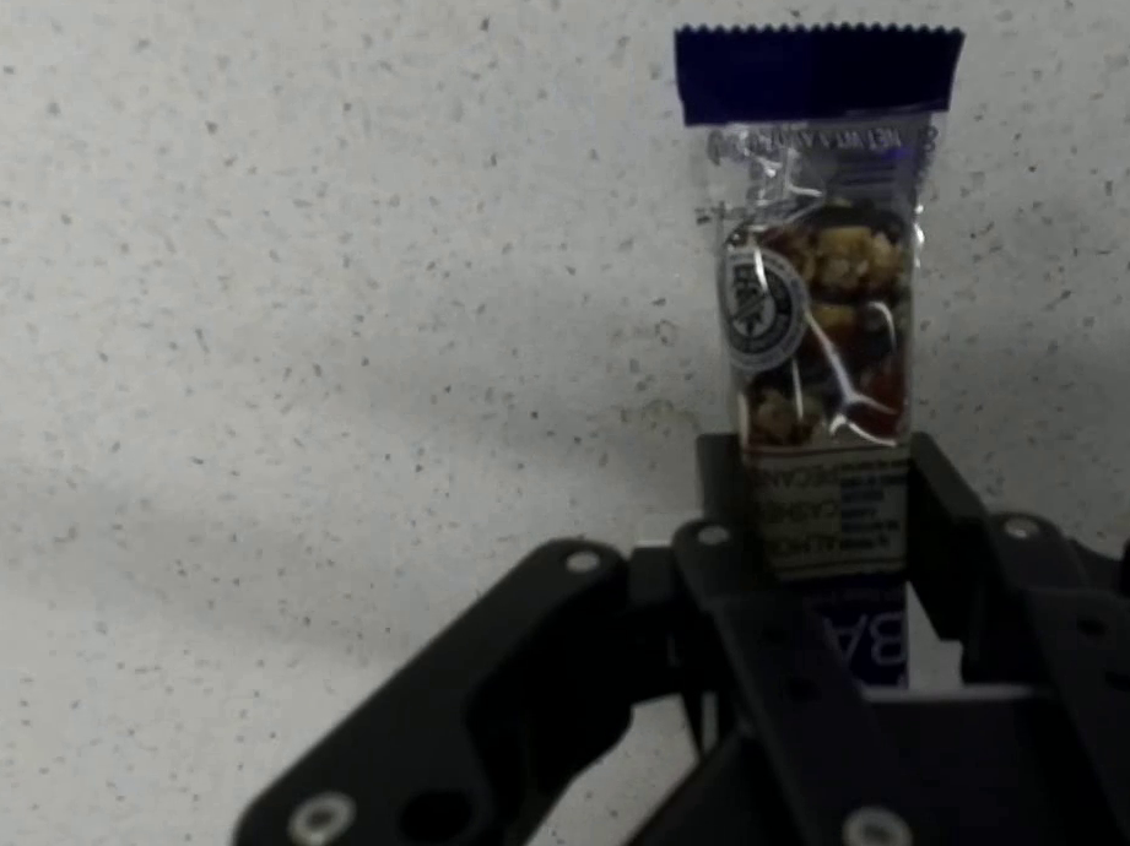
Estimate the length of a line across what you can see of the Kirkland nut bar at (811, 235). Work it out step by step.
Real span ≈ 8.8 cm
Endpoints: (798, 577), (819, 27)
Span in the image = sqrt((819 - 798)^2 + (577 - 27)^2) = 550 px
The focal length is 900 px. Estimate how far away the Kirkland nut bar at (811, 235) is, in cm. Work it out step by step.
Depth = focal length * real span / span in the image = 900 * 8.8 / 550 = 14.4 cm
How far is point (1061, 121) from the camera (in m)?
0.20
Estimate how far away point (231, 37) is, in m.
0.20
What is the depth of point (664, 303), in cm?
22.2
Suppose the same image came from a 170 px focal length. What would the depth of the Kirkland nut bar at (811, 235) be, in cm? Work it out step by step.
Depth = focal length * real span / span in the image = 170 * 8.8 / 550 = 2.7 cm
